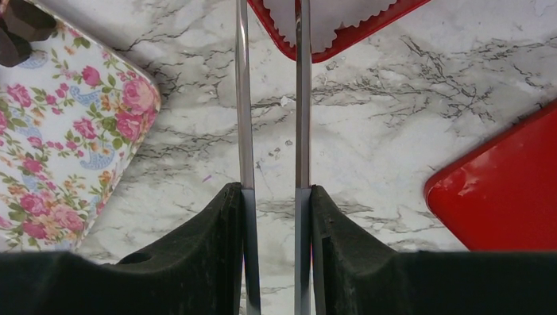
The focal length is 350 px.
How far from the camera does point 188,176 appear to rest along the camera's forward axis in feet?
1.028

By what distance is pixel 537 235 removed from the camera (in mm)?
302

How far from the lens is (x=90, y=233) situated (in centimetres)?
37.2

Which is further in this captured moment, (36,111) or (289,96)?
(36,111)

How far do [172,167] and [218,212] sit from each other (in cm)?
21.5

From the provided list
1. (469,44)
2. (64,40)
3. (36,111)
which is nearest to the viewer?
(469,44)

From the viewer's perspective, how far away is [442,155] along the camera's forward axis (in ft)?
0.894

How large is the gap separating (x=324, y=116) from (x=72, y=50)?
0.192 meters

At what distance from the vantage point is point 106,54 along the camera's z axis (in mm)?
252

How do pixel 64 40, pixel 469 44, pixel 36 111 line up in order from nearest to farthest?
pixel 469 44 < pixel 64 40 < pixel 36 111

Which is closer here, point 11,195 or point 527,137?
point 527,137

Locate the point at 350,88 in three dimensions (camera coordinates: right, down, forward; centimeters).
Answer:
(5.2, -5.1, 24.9)

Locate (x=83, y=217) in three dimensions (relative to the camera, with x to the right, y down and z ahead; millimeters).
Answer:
(-196, 60, 355)

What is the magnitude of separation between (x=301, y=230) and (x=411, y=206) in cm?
20.7

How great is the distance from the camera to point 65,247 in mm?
386

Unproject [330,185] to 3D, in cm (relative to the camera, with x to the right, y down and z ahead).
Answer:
(4.6, 2.4, 30.2)

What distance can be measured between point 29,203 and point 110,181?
0.339 feet

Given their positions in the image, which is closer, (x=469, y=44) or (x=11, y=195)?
(x=469, y=44)

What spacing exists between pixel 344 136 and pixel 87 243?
0.993ft

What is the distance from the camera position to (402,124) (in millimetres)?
261

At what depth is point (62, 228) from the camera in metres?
0.368

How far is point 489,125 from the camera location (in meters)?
0.253

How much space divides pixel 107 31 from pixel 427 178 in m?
0.273
